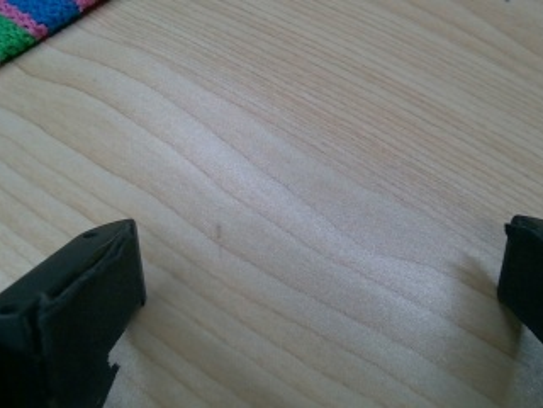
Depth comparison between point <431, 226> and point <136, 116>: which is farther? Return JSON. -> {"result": "point <136, 116>"}
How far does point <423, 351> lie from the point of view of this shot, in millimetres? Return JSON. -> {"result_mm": 91}
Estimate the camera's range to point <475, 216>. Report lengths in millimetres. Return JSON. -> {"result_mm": 106}
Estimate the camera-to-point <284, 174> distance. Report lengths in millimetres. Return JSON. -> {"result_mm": 115}
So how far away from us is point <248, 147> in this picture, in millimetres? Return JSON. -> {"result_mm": 120}
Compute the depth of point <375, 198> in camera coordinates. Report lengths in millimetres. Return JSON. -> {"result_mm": 110}
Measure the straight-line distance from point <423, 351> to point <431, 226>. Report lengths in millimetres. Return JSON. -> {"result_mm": 35}
